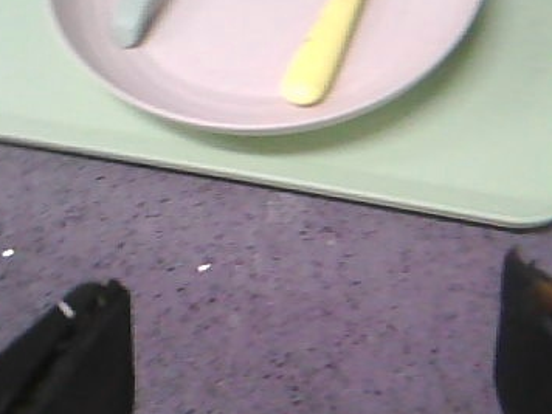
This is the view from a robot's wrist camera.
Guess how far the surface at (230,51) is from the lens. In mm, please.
384 mm

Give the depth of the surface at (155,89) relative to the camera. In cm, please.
37.5 cm

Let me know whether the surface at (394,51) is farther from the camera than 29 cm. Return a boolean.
true

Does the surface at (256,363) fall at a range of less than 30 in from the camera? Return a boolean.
true

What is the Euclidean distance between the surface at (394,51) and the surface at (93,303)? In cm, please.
29.5 cm

